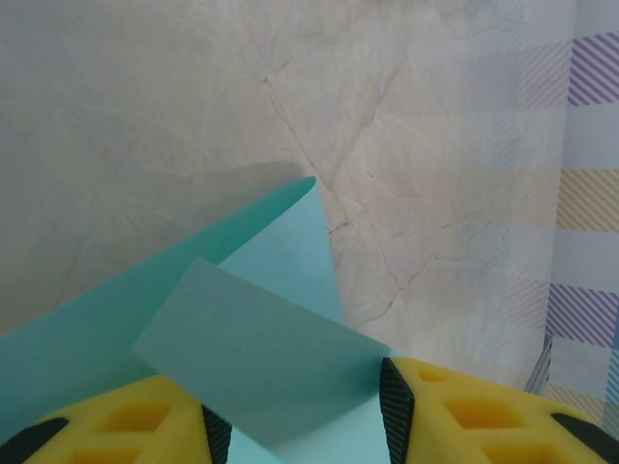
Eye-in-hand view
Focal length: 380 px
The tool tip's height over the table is 2.3 cm.
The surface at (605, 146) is 3.8 cm above the table.
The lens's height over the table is 8.0 cm.
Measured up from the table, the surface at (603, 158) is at 3.7 cm.
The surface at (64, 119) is 0.0 cm above the table.
